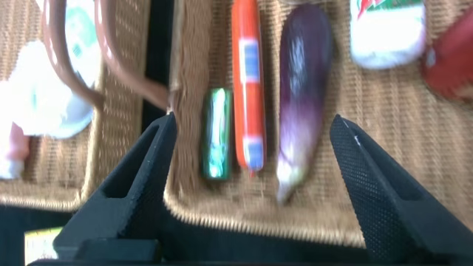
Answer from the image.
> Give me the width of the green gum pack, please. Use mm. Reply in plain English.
The green gum pack has a width of 27 mm.
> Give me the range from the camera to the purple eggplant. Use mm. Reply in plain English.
The distance between the lens and the purple eggplant is 195 mm.
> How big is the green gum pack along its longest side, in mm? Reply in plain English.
Physically, the green gum pack is about 87 mm in length.
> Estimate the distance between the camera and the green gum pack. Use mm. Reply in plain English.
Relative to the camera, the green gum pack sits at a depth of 226 mm.
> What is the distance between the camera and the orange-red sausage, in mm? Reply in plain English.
The distance from the camera to the orange-red sausage is 217 mm.
